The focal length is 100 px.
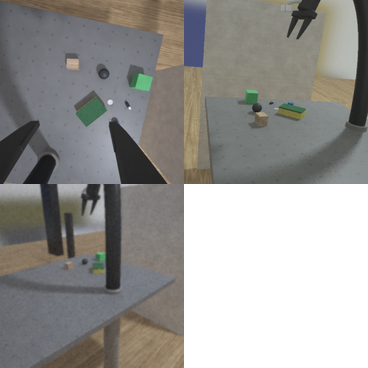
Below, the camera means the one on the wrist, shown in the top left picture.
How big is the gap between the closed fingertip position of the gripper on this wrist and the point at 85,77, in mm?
341

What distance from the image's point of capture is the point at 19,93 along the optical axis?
42.6cm

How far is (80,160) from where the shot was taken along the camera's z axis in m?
0.442

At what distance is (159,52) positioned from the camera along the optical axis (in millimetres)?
420

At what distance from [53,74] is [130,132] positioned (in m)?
0.410

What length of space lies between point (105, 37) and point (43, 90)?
33.6cm

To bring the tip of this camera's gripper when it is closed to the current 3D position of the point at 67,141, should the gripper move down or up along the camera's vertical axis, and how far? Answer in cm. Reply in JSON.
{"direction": "down", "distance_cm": 18.3}

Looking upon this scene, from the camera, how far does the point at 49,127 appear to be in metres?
0.434

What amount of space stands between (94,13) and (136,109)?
1055 millimetres

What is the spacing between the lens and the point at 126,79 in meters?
0.425

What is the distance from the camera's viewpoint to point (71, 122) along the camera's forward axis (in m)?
0.433

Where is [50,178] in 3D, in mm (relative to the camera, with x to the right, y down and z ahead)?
(-184, 383, 446)

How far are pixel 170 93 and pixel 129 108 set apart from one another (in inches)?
22.17

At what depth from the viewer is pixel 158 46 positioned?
41.9 cm

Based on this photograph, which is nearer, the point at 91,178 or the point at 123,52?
the point at 123,52

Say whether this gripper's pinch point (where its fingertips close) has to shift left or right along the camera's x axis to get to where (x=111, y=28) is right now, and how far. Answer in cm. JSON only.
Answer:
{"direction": "right", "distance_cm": 9.5}

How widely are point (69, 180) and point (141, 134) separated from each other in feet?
2.787

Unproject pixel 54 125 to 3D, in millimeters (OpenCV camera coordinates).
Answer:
(-160, 144, 434)

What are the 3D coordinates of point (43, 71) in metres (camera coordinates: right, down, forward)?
(-0.200, -0.084, 0.422)

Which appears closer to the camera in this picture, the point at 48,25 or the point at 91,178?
the point at 48,25

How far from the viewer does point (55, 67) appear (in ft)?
1.381

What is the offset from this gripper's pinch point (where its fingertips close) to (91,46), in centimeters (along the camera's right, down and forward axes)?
(1.3, -21.7, 32.2)

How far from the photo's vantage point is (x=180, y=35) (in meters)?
1.035

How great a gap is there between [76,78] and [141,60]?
283 mm
